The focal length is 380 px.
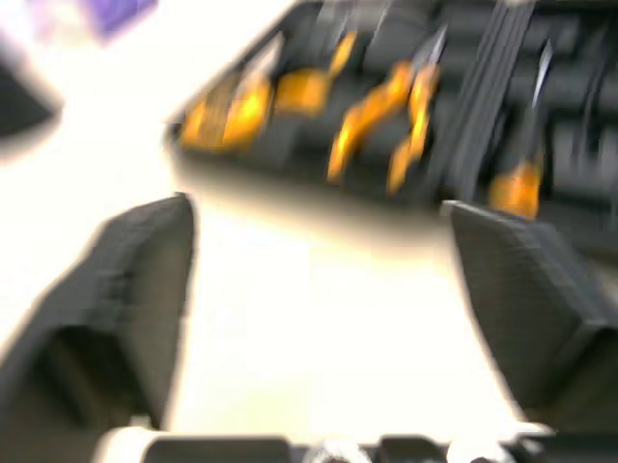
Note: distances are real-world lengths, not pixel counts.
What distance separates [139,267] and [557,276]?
6.9cm

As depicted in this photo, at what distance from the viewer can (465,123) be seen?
23.2 cm

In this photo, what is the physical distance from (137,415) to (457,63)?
30.8cm

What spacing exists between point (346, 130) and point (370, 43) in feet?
0.409

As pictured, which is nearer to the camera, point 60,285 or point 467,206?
point 60,285

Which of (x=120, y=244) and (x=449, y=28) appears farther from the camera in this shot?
(x=449, y=28)

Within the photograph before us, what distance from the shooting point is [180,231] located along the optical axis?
85 mm

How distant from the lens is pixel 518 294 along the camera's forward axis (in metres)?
0.070

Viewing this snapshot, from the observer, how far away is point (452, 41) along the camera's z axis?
1.011 feet

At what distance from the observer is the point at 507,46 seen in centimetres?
28.6

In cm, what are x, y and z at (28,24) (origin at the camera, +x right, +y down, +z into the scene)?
(-33.5, -24.7, 44.5)

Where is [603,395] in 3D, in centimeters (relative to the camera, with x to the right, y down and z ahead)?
(4.6, 2.6, 5.8)

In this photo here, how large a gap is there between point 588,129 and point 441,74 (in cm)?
11.0

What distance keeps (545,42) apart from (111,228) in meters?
0.333

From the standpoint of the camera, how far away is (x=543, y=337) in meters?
0.064

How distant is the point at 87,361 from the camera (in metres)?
0.061

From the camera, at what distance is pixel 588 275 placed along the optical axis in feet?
0.201

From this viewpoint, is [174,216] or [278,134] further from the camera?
[278,134]

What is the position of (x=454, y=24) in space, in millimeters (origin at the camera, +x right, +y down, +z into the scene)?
(126, -180, 326)

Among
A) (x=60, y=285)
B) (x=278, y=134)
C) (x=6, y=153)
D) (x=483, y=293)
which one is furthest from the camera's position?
(x=6, y=153)

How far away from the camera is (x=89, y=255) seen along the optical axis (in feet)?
0.212

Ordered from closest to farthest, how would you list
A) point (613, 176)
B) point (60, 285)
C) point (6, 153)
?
point (60, 285)
point (613, 176)
point (6, 153)

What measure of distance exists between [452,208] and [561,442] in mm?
61
